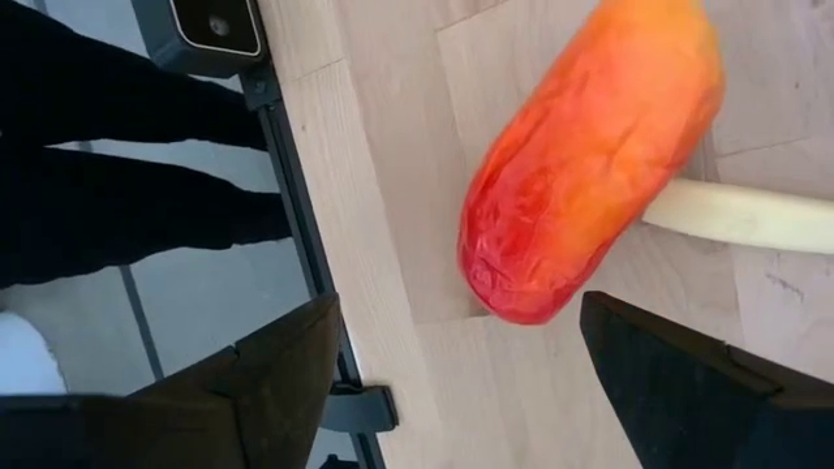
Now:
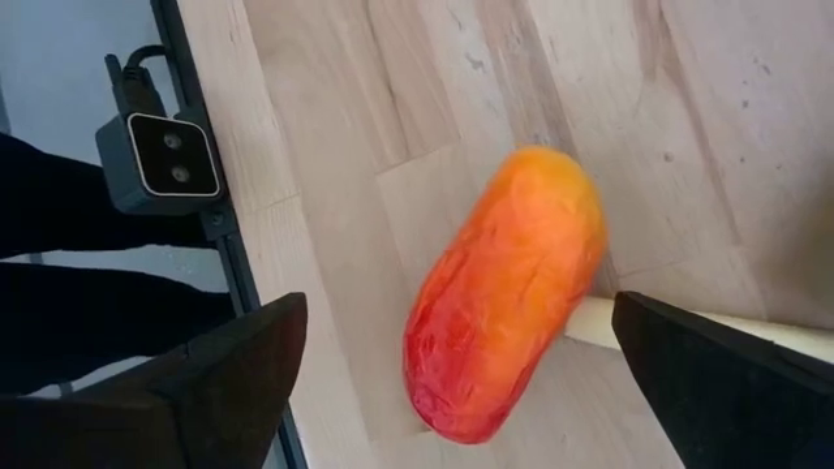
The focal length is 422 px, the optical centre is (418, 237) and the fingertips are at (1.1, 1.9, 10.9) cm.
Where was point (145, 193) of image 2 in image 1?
[181, 43]
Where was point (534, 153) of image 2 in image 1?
out of view
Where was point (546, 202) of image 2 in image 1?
[656, 43]
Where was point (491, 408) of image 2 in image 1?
[558, 285]
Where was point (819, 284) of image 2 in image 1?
out of view
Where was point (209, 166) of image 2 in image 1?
[248, 21]
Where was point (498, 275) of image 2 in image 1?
[585, 134]
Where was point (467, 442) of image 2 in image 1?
[523, 322]
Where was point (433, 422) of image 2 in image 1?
[489, 299]
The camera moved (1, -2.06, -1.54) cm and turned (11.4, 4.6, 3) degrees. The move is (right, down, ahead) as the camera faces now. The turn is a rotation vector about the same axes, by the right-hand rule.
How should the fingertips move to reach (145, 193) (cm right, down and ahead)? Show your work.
Same point in image 1: (181, 43)
Lens distortion: small
With the camera's turn undone = (181, 43) rotated by (-11.4, -4.6, -3) degrees = (144, 143)
Disparity in y = 143 − 193 = -50 px
Pixels from centre = 143 − 237 = -94 px
Depth = (focal length × move down − pixels from centre × move ahead) / disparity = (422 × (-2.06) − (-94) × (-1.54)) / (-50) = (-869.32 − 144.76) / (-50) = -1014.08 / (-50) = 20.3 cm
Right of the camera = (x − centre x) × depth / focal length = (145 − 418) × 20.3 / 422 = -13.1 cm
Down from the camera = (y − centre y) × depth / focal length = (193 − 237) × 20.3 / 422 = -2.1 cm
Offset = (right, down, depth) − fingertips = (-13.1, -2.1, 20.3) − (1.1, 1.9, 10.9) = (-14.2, -4.0, 9.4) cm
Between the fingers? no
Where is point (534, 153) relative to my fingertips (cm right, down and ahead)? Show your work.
Same point in image 1: out of view, so can't triangulate
Depth ≈ 15.8 cm
Right of the camera = (x − centre x) × depth / focal length = (534 − 418) × 15.8 / 422 = 4.3 cm
Down from the camera = (y − centre y) × depth / focal length = (153 − 237) × 15.8 / 422 = -3.1 cm
Offset = (right, down, depth) − fingertips = (4.3, -3.1, 15.8) − (1.1, 1.9, 10.9) = (3.2, -5.0, 4.9) cm
Between the fingers? no
